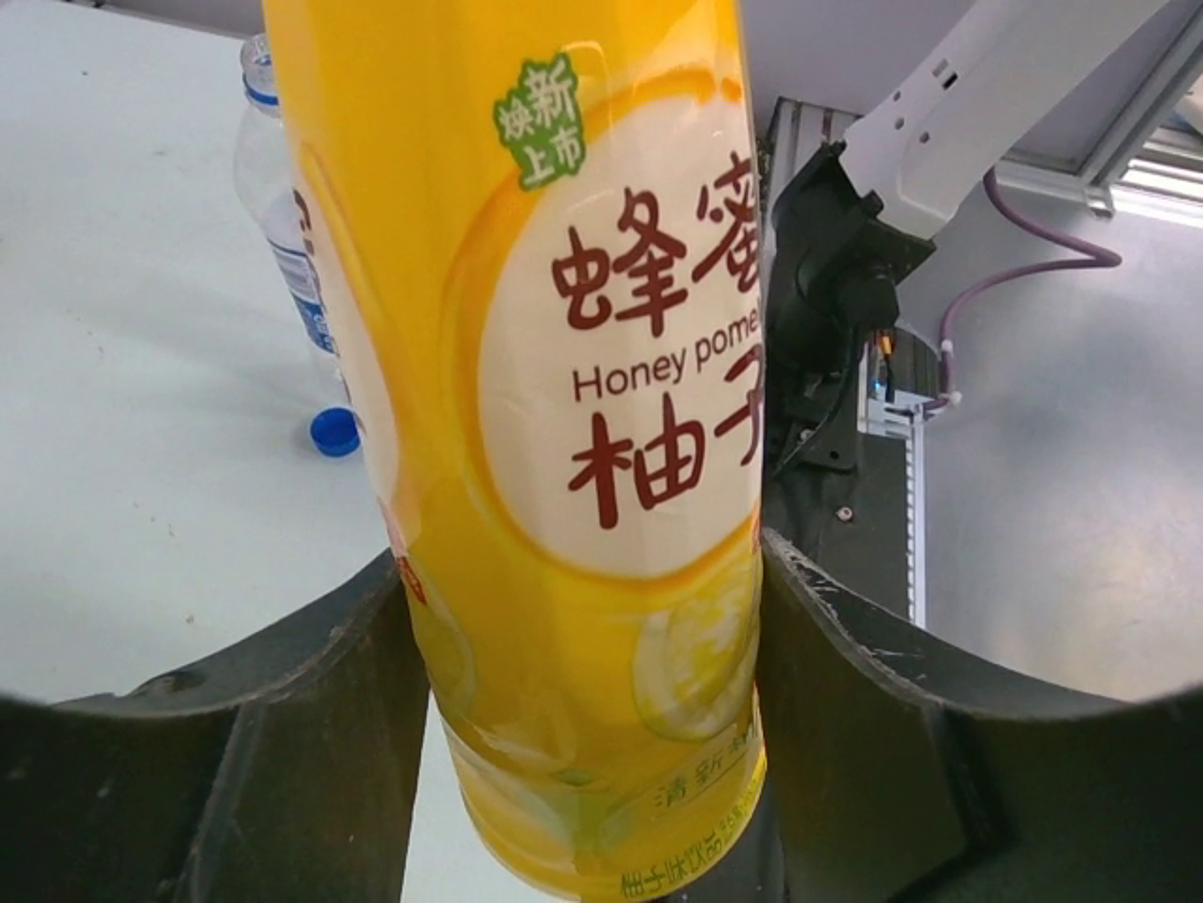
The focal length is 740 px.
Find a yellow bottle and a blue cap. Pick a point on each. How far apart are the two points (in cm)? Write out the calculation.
Yellow bottle: at (529, 170), depth: about 7.6 cm
Blue cap: at (331, 431), depth: about 46.2 cm
Gap in the image plane: about 16.7 cm
Depth gap = 46.2 - 7.6 = 38.6 cm
Distance = sqrt(gap in the image plane^2 + depth gap^2) = sqrt(16.7^2 + 38.6^2) = 42.1 cm
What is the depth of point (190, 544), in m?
0.42
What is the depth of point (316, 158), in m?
0.08
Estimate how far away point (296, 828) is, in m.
0.07
